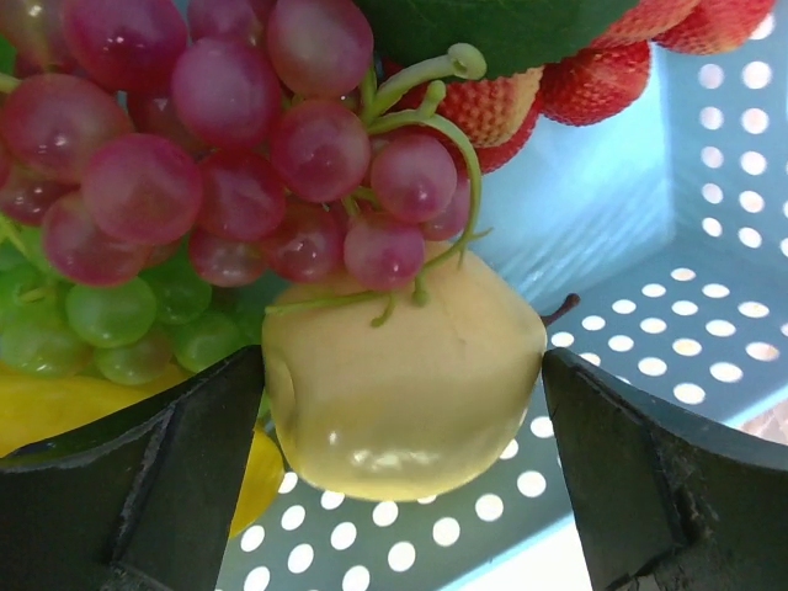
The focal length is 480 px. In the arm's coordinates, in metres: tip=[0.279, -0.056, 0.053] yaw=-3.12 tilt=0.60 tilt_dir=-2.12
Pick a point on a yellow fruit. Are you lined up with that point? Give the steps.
Yellow fruit: pixel (398, 411)
Where the gripper would land if it went straight down: (403, 358)
Error right in the image: about -0.013 m
Error up in the image: about 0.004 m
Image right, in the arm's axes = (cos(yaw), sin(yaw)) = (cos(-3.12), sin(-3.12)) = (-1.000, -0.022)
Image up, in the arm's axes = (-sin(yaw), cos(yaw)) = (0.022, -1.000)
Move = error right * image right + error up * image up = -0.013 * (-1.000, -0.022) + 0.004 * (0.022, -1.000) = (0.013, -0.004) m
Target = tip + move = (0.279, -0.056) + (0.013, -0.004) = (0.292, -0.060) m
Distance to move = sqrt(0.013^2 + (-0.004)^2) = 0.014 m
Lined up (within 0.02 m)? 0.014 < 0.02, so yes
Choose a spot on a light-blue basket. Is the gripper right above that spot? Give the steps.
Light-blue basket: pixel (649, 212)
Where the gripper would land if it went straight down: (403, 358)
Error right in the image: about 0.126 m
Error up in the image: about 0.028 m
Image right, in the arm's axes = (cos(yaw), sin(yaw)) = (cos(-3.12), sin(-3.12)) = (-1.000, -0.022)
Image up, in the arm's axes = (-sin(yaw), cos(yaw)) = (0.022, -1.000)
Move = error right * image right + error up * image up = 0.126 * (-1.000, -0.022) + 0.028 * (0.022, -1.000) = (-0.125, -0.031) m
Target = tip + move = (0.279, -0.056) + (-0.125, -0.031) = (0.154, -0.087) m
Distance to move = sqrt((-0.125)^2 + (-0.031)^2) = 0.129 m
Lined up (within 0.02 m)? 0.129 >= 0.02, so no
